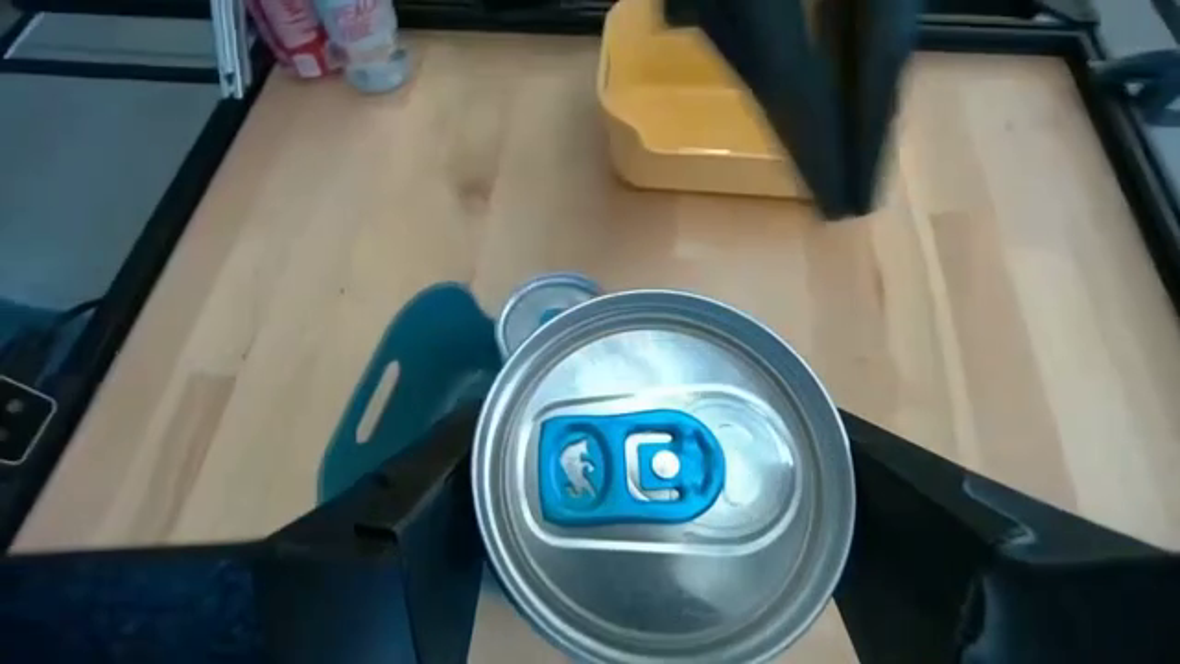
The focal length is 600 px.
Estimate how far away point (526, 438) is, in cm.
8.2
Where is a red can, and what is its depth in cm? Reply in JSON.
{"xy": [292, 34], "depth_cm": 50.0}
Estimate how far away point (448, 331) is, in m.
0.356
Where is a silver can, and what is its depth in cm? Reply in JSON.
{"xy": [660, 460], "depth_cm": 8.1}
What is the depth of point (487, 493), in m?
0.078
